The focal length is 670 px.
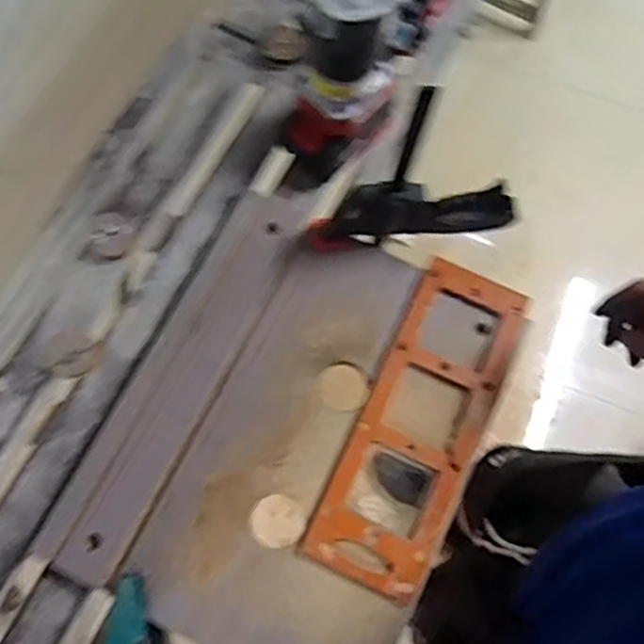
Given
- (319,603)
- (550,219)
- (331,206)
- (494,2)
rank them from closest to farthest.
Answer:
(319,603), (331,206), (494,2), (550,219)

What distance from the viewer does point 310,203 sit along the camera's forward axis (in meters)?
0.71

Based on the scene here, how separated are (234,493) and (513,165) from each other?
1.43 meters

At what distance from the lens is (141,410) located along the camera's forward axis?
635 mm

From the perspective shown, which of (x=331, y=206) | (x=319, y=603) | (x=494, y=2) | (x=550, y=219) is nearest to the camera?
(x=319, y=603)

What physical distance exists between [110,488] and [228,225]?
28.6 cm

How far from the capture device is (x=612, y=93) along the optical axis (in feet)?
5.49

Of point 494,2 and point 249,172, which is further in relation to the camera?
point 494,2

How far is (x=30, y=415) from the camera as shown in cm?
64.4

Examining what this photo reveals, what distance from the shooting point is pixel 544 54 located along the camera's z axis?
1.67m

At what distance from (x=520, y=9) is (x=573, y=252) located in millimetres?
651

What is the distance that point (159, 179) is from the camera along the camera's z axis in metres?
0.72

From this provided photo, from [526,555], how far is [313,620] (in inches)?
7.73

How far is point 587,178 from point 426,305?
1277 mm

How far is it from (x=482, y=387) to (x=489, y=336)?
54 millimetres

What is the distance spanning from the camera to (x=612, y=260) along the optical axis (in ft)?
6.07

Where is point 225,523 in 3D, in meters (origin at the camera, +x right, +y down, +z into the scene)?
(-0.089, 0.186, 0.614)

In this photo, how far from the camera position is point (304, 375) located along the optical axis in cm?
64.5

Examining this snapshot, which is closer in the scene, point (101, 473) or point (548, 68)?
point (101, 473)

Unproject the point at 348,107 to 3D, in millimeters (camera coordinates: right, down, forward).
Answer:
(26, -205, 639)

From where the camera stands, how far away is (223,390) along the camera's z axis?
63.7 centimetres

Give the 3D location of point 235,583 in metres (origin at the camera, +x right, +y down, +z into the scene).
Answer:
(-0.078, 0.235, 0.599)

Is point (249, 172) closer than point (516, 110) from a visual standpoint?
Yes
